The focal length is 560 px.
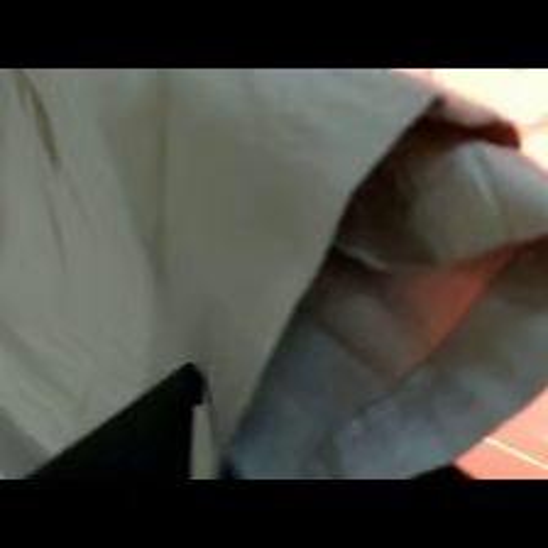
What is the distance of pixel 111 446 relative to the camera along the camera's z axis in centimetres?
11.3

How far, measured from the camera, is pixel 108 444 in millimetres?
114

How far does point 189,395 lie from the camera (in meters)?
0.146

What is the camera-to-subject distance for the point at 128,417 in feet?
0.417

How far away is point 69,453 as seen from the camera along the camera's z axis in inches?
4.32
